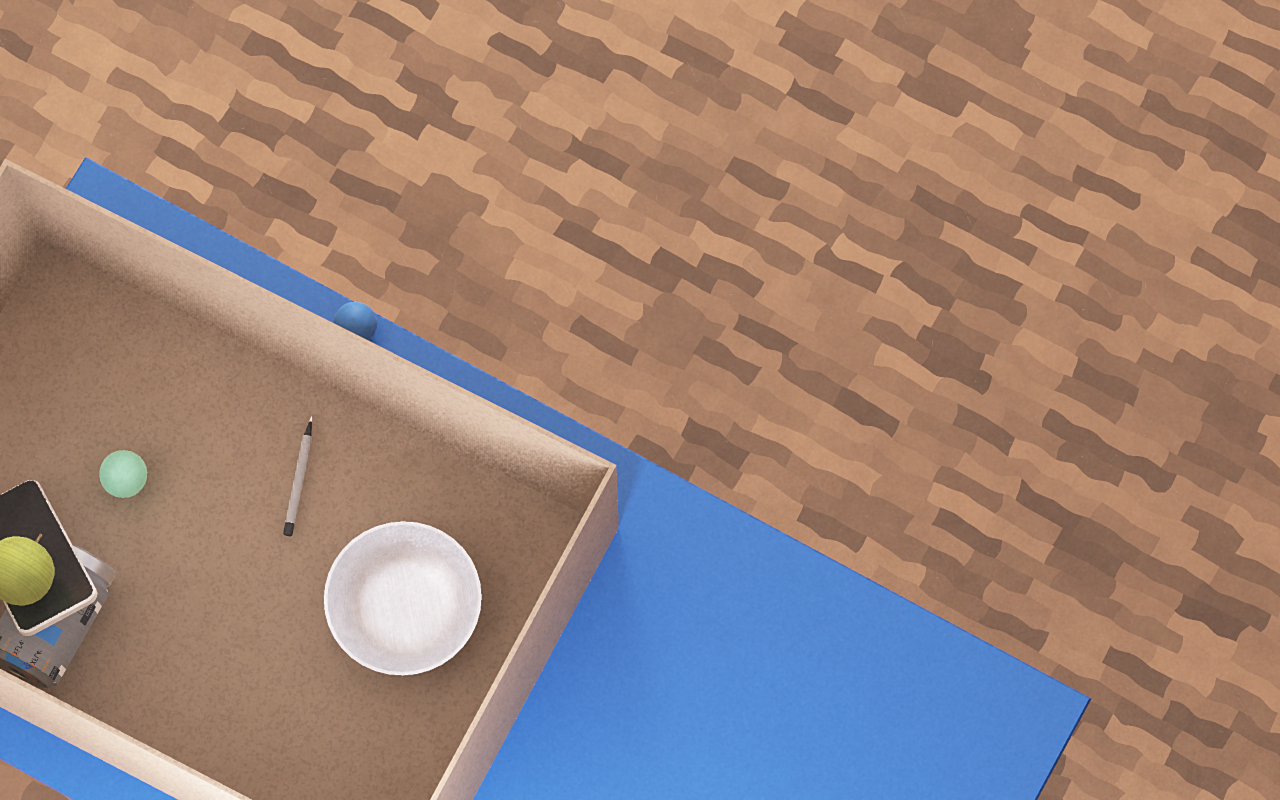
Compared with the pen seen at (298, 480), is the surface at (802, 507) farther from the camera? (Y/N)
Y

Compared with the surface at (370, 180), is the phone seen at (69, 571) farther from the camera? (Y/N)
N

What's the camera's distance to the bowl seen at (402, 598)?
about 378cm

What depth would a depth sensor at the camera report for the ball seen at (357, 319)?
about 382cm

